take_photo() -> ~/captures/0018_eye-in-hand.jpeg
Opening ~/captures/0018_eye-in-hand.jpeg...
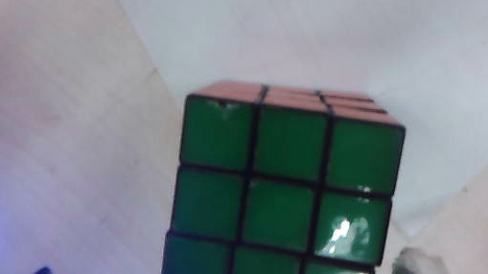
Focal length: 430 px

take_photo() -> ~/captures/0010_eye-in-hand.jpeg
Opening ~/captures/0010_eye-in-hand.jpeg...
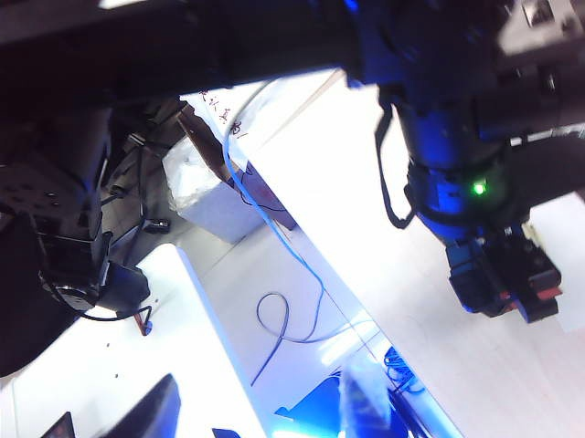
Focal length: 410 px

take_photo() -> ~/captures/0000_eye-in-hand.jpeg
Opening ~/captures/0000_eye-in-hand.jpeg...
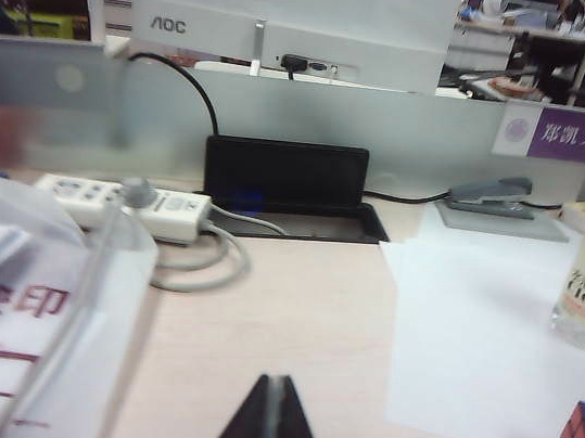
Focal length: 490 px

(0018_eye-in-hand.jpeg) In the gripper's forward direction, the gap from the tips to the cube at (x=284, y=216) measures 2.3 cm.
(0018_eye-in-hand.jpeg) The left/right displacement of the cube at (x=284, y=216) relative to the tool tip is 1.4 cm to the right.
